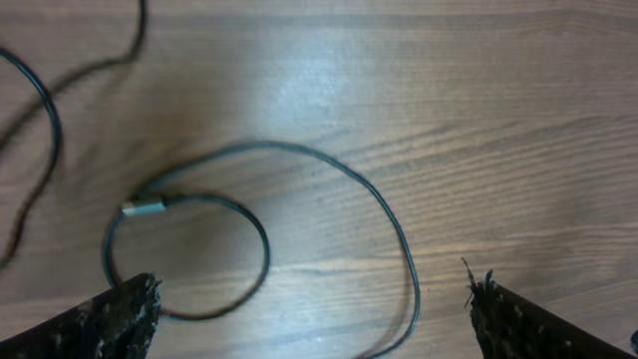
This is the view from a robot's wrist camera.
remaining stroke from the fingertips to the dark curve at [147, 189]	0.155 metres
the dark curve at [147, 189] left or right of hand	left
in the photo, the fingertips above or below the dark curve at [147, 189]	below
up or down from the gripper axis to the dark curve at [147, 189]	down
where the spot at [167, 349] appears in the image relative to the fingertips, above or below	below
